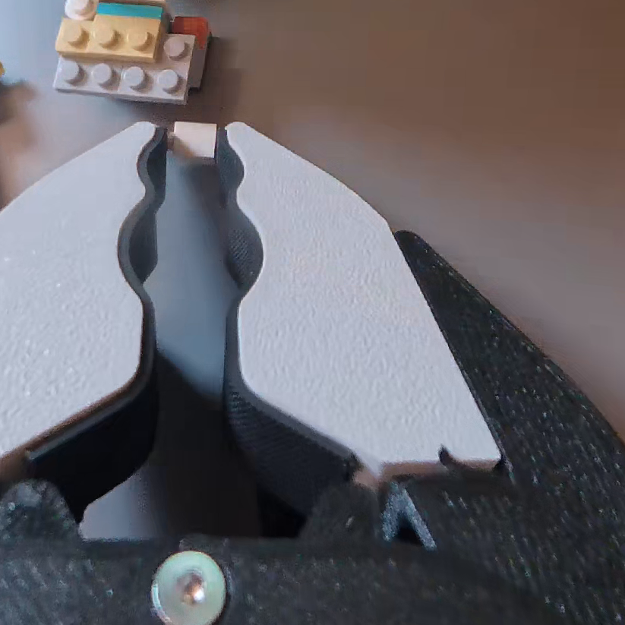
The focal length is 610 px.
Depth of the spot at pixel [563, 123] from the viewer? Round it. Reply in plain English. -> 6 inches, roughly.
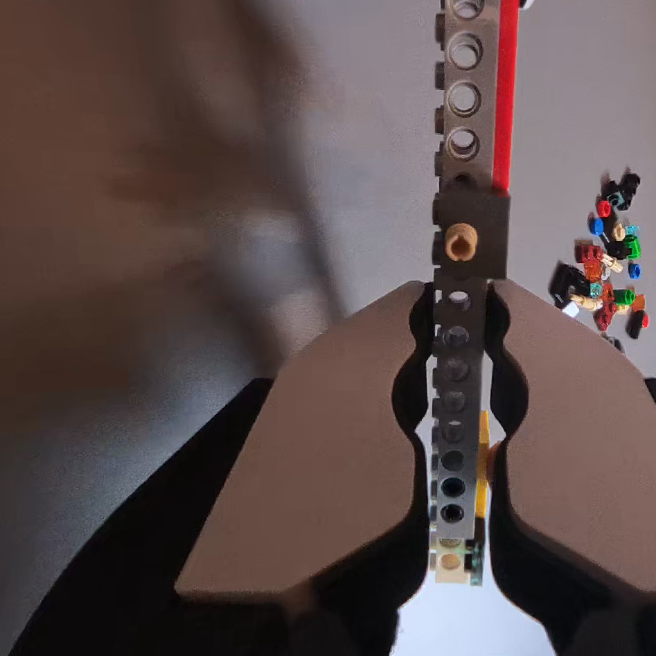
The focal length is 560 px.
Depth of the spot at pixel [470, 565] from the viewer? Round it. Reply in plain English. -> 5 inches, roughly.
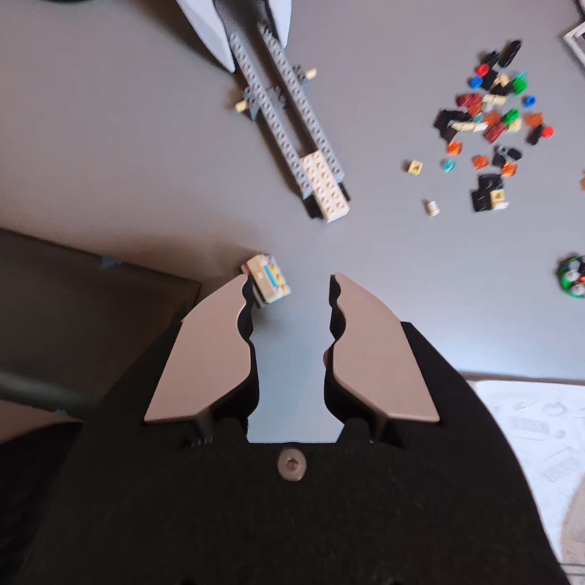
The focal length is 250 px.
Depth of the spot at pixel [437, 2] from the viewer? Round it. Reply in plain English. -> 8 inches, roughly.
